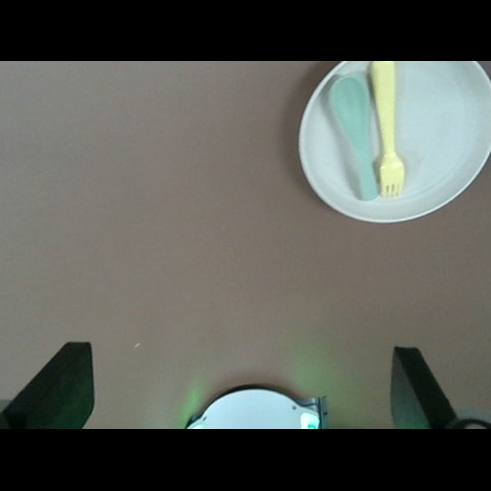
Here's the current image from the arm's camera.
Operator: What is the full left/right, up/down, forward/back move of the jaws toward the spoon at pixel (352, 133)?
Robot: The displacement from the fingertips to the spoon at pixel (352, 133) in the end-effector frame is 0.087m to the right, 0.082m up and 0.352m forward.
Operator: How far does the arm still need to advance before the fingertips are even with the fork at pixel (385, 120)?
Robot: In the gripper's forward direction, the gap from the tips to the fork at pixel (385, 120) measures 0.358m.
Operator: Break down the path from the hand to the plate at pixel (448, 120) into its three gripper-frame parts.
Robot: The displacement from the fingertips to the plate at pixel (448, 120) in the end-effector frame is 0.188m to the right, 0.096m up and 0.369m forward.
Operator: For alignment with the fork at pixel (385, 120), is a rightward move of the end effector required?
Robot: yes
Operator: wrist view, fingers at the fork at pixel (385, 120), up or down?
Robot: For the jaws to point directly at the fork at pixel (385, 120), the camera frame direction is up.
